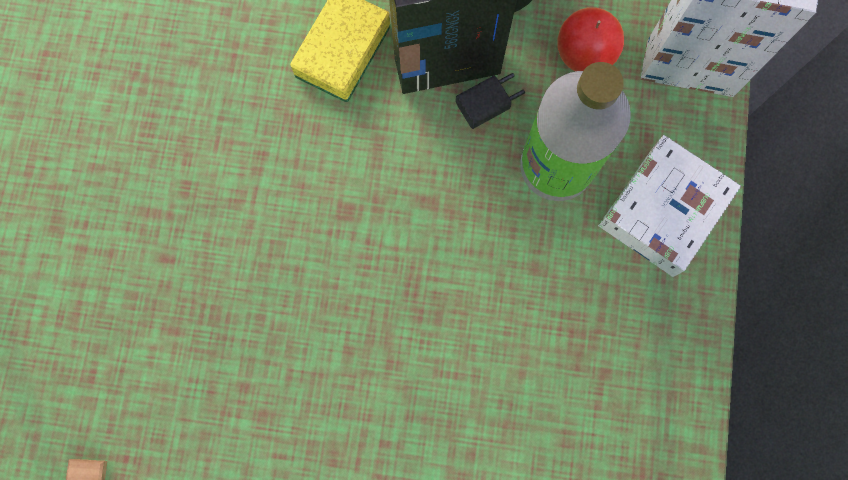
A straight line from the bottle @ 575,131 to the charger @ 485,100 would be 16.2 cm long.
The box @ 669,206 is at a depth of 69.7 cm.
In the depth comparison of the charger @ 485,100 and the bottle @ 575,131, the closer one is the bottle.
The sponge @ 341,46 is at a depth of 73.5 cm.
The camera sees pixel 297,83 at a depth of 75.8 cm.
Of the two, pixel 299,397 and pixel 810,305, the farther is pixel 810,305.
The distance between the lens and pixel 335,92 is 74.0 cm.
